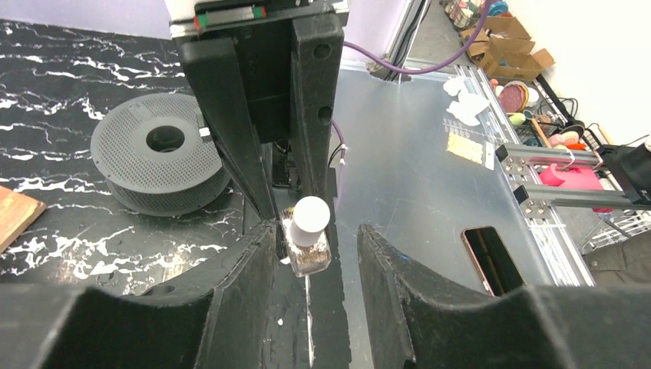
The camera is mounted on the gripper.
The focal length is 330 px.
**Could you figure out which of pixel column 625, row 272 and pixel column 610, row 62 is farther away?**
pixel column 610, row 62

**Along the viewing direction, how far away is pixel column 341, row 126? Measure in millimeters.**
about 687mm

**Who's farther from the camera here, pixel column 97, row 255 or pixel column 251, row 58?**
pixel column 97, row 255

